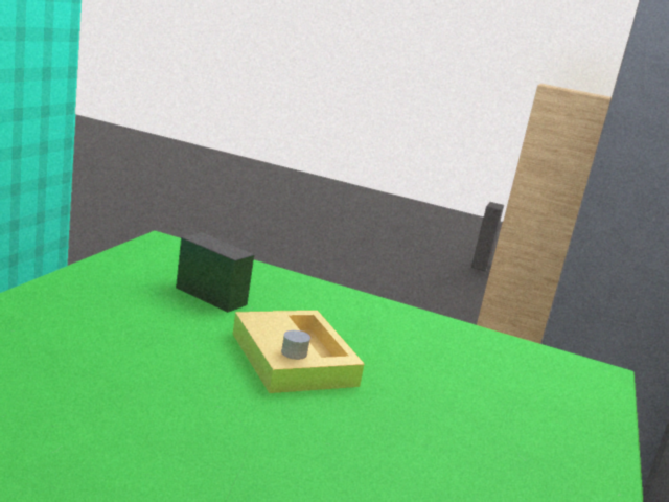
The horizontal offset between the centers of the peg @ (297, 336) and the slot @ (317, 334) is 5.8cm.
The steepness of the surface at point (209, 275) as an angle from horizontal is 90 degrees.
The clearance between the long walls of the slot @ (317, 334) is 3.3cm.
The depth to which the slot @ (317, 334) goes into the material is 2.0cm.
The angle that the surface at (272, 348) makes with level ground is 0 degrees.
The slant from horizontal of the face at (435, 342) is 0 degrees.
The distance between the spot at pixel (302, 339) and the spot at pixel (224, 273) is 18.0cm.
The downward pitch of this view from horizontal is 19 degrees.
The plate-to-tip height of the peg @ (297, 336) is 2.0cm.
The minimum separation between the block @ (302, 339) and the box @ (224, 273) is 5.5cm.
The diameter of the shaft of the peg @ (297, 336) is 2.8cm.
